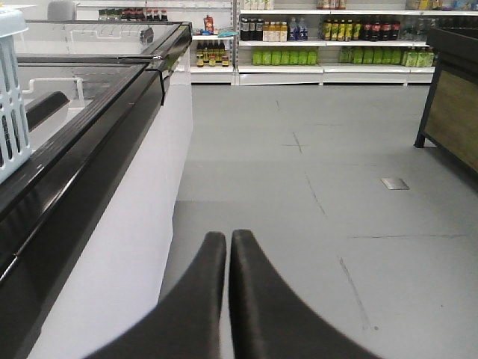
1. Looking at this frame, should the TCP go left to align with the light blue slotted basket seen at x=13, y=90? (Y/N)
Y.
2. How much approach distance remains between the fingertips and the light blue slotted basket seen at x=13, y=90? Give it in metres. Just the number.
0.267
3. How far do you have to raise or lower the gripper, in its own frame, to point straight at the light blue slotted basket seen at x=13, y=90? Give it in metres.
up 0.005
